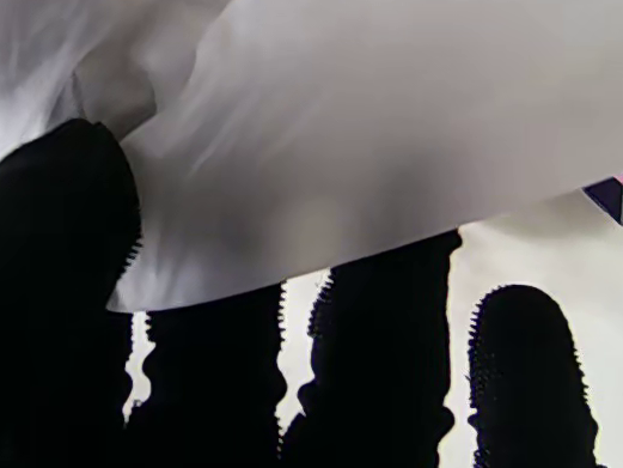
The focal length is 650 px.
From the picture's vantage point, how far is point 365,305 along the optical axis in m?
0.12

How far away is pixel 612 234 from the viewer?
64.1 cm

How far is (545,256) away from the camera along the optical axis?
0.65 m

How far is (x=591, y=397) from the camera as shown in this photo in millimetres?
600

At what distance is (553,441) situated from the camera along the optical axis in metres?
0.12
